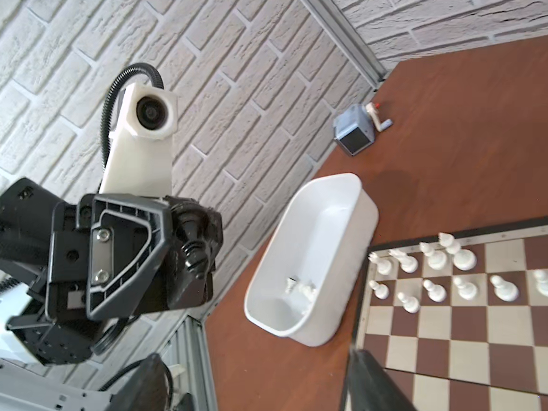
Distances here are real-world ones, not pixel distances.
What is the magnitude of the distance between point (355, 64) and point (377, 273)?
0.545 meters

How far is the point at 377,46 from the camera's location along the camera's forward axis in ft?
2.384

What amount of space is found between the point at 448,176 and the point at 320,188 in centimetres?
19.6

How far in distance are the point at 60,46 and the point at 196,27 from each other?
260mm

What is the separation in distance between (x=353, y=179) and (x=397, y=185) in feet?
0.247

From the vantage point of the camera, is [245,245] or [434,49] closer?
[434,49]

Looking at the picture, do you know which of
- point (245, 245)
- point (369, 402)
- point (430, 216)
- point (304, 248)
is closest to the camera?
point (369, 402)

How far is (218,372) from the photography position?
0.581 metres

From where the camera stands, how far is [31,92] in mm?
568

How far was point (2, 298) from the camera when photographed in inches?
11.87

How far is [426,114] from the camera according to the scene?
549mm

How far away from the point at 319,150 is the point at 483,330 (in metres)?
0.565

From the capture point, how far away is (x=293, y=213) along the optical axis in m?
0.576

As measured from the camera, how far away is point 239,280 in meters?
0.710

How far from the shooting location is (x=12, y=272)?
0.762 feet

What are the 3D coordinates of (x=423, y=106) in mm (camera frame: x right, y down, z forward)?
(260, -164, 565)

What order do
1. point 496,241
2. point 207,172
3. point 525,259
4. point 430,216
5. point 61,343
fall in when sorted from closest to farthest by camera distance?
point 61,343, point 525,259, point 496,241, point 430,216, point 207,172

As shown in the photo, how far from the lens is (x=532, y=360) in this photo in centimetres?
26.3

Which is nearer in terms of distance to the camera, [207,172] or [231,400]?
[231,400]

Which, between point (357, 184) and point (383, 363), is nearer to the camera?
point (383, 363)

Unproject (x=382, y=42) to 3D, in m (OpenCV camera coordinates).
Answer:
(0.240, -0.341, 0.705)

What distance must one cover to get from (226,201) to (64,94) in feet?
1.273

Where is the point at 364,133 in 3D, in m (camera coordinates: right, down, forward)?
(0.168, -0.127, 0.602)
